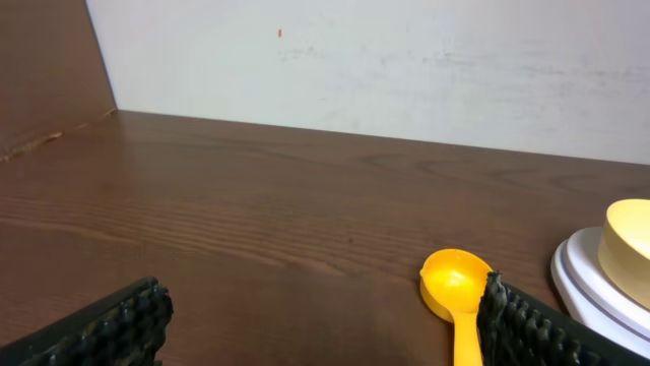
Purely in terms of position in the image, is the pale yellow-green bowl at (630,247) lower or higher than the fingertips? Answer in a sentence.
In the image, the pale yellow-green bowl at (630,247) appears higher than the fingertips.
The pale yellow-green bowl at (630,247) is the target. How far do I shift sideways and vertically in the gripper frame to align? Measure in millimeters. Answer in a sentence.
To center the pale yellow-green bowl at (630,247) on the tool axis, the gripper moves 228 millimeters right and 79 millimeters down.
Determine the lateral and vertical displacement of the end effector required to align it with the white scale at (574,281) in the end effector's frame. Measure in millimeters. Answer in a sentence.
To line the gripper up with the white scale at (574,281) in its own frame, it should move 219 millimeters right and 132 millimeters down.
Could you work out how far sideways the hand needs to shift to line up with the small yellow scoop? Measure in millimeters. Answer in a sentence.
Seen from the wrist camera, the small yellow scoop is offset from the fingertips by 120 millimeters right.
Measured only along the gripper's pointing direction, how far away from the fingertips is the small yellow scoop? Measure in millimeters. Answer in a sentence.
To be level with the small yellow scoop, the gripper must still advance 162 millimeters.
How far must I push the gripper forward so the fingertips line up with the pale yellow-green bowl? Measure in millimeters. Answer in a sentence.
Ignoring sideways offset, the pale yellow-green bowl is ahead of the fingertips along the approach axis by 129 millimeters.
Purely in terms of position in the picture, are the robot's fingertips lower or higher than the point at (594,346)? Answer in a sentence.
In the picture, the robot's fingertips appear higher than the point at (594,346).
